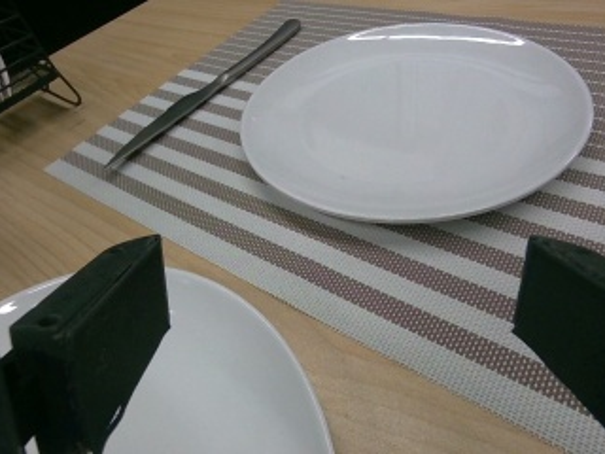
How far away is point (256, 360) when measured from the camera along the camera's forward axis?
155 mm

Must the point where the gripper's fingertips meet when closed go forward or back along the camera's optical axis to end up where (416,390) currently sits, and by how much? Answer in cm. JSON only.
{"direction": "forward", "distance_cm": 4.2}

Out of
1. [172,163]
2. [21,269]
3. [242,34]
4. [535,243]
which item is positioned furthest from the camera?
[242,34]

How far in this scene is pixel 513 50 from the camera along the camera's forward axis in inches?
10.51

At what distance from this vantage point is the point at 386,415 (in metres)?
0.151

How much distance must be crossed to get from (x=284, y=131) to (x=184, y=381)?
6.43 inches

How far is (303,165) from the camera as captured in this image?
0.792ft

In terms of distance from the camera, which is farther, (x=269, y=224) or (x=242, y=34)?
(x=242, y=34)

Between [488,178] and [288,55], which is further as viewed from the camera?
[288,55]

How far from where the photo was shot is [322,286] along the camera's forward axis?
0.630 feet

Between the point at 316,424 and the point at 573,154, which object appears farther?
the point at 573,154

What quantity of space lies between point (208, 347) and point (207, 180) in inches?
4.75

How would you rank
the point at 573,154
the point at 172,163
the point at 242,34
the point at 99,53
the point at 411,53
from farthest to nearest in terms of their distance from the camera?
the point at 99,53
the point at 242,34
the point at 411,53
the point at 172,163
the point at 573,154

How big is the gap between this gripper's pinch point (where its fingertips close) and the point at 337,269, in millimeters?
86

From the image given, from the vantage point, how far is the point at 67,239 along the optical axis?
0.247 meters

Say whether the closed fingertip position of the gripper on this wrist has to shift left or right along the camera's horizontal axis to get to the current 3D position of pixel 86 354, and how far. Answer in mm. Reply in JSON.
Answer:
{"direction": "left", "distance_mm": 42}

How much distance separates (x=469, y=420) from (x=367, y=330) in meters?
0.050

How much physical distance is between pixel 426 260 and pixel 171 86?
0.273 meters

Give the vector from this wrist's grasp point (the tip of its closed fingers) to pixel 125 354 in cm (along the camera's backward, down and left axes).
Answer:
(3.9, 1.6, 4.1)

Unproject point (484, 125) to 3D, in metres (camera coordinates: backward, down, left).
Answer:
(-0.240, -0.059, -0.107)

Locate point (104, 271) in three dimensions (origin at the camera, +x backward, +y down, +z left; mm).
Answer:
(-75, 8, 36)

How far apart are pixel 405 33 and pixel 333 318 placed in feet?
0.764

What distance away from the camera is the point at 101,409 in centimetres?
6.6

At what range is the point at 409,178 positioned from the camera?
0.222 m

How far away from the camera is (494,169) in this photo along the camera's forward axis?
213 millimetres

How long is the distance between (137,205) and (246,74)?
0.153 metres

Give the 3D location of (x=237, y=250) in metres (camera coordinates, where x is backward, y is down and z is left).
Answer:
(-0.216, 0.012, 0.034)
